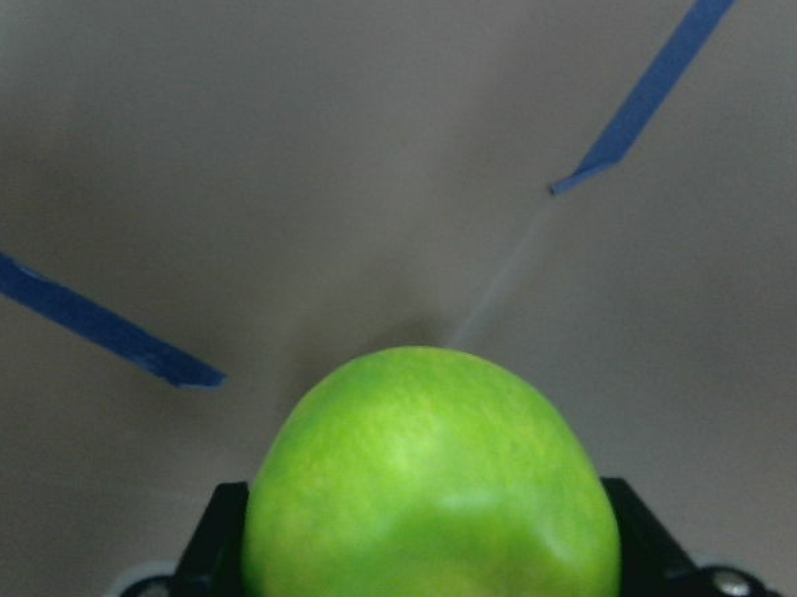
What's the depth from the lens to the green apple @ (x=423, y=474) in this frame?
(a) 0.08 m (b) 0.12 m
b
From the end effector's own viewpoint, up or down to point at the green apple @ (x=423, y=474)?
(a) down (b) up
b
